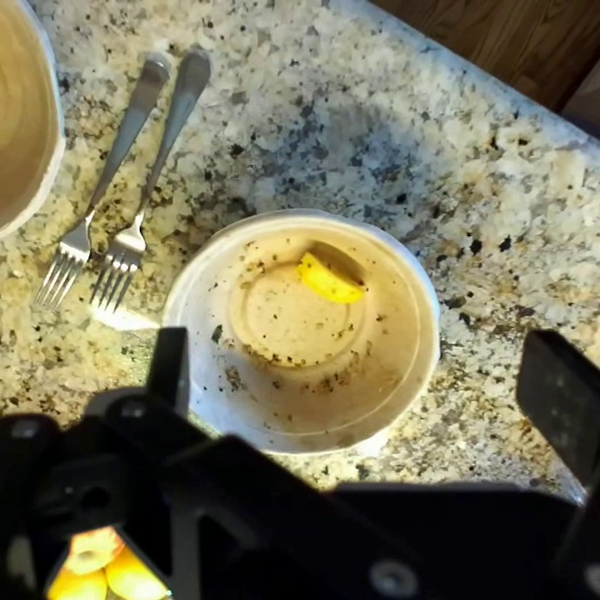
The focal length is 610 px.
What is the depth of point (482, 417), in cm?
53.2
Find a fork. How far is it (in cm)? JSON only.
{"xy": [126, 251], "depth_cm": 48.2}
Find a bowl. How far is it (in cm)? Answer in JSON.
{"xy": [311, 365], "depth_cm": 51.5}
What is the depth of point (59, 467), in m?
0.11
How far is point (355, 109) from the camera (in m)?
0.43
